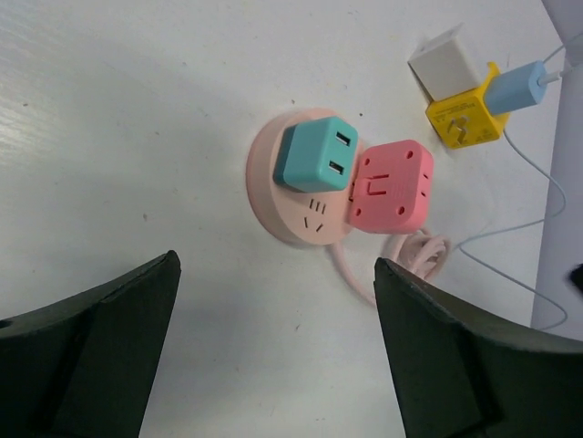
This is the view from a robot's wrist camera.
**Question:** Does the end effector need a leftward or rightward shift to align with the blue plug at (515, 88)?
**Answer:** right

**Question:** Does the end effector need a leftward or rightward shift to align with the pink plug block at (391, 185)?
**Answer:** right

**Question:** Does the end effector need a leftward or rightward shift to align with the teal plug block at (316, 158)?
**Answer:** right

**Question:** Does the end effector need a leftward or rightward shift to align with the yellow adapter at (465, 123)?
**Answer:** right

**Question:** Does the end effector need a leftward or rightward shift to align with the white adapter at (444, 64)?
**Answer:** right

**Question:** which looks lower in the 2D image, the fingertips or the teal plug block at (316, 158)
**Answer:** the fingertips

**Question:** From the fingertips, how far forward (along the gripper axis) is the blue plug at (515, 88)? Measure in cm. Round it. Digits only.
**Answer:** 22

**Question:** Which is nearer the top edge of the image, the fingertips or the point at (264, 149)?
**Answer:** the point at (264, 149)

